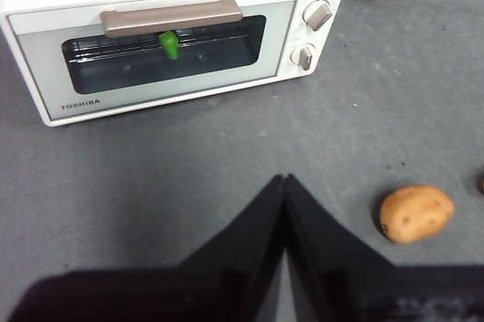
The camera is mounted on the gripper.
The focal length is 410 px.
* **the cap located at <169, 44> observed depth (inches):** 18.7
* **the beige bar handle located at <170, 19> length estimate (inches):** 5.2
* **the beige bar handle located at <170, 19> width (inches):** 1.0
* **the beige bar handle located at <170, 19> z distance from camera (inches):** 15.7
